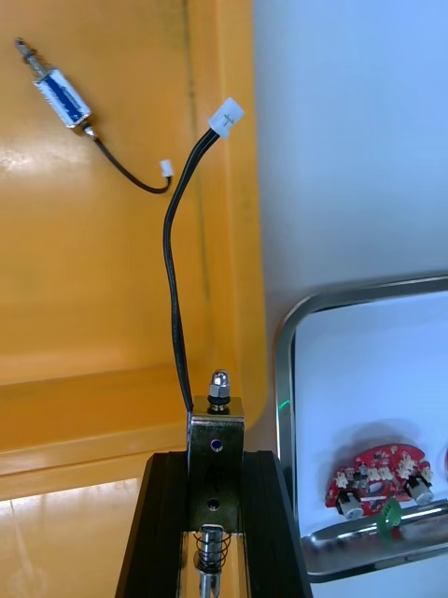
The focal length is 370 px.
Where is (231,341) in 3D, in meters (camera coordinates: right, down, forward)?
(0.009, 0.028, 0.203)

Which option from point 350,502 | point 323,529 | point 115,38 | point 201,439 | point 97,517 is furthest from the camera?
point 323,529

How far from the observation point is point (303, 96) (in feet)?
0.761

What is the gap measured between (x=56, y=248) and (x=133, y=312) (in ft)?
0.209

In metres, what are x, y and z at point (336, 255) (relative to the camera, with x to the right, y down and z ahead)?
(0.087, -0.025, 0.263)

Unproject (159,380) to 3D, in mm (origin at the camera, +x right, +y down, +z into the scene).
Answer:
(-37, 60, 243)

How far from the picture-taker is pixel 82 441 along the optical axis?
194 mm

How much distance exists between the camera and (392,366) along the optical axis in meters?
0.294

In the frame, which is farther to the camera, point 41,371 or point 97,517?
point 97,517

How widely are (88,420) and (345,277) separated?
197 millimetres

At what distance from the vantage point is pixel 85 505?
10.95 inches

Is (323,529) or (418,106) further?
(323,529)

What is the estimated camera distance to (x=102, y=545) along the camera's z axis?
290mm

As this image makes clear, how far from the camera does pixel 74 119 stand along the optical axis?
0.646ft

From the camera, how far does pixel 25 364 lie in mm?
244

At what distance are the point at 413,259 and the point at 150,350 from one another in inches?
8.12

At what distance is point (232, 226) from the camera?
17.6cm

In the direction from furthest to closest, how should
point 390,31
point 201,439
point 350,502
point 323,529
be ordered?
point 323,529 > point 350,502 > point 390,31 > point 201,439

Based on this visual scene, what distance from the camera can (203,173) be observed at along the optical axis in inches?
8.81

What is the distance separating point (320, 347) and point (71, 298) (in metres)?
0.182

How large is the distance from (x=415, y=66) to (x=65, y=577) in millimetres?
458

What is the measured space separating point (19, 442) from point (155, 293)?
115 mm

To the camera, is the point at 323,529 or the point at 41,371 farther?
the point at 323,529
